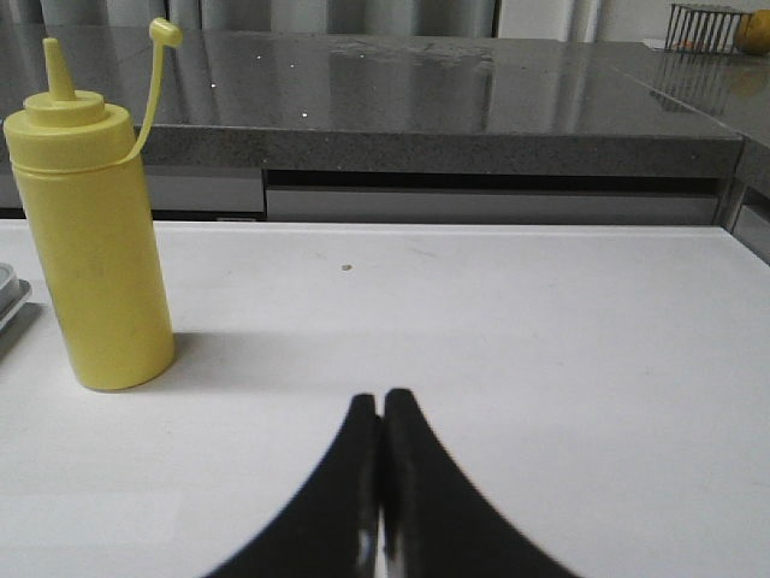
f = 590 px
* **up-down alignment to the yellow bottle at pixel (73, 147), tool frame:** Up by 0.026m.
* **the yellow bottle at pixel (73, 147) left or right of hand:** Left.
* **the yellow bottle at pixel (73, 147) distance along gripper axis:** 0.199m.
